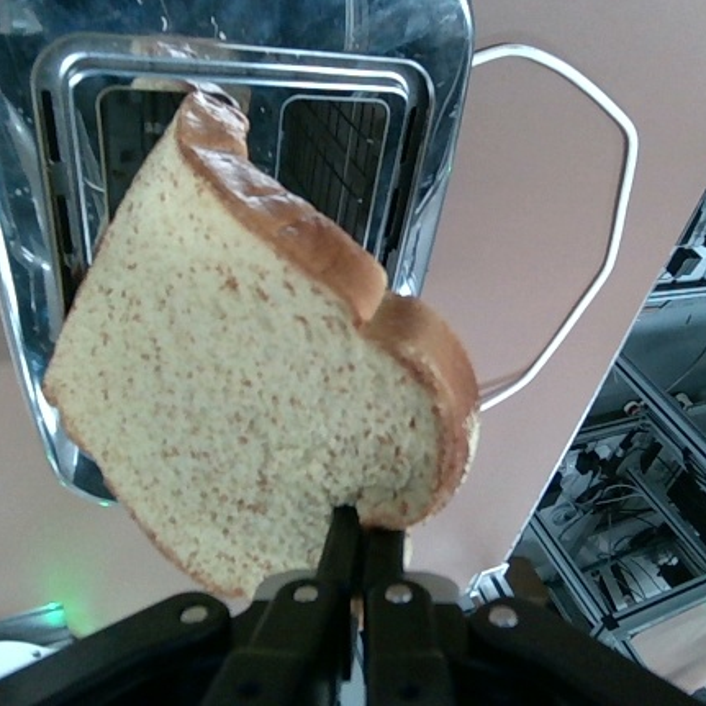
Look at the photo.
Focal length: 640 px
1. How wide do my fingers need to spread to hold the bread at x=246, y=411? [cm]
Just about 10.6 cm.
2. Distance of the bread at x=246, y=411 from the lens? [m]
Roughly 0.151 m.
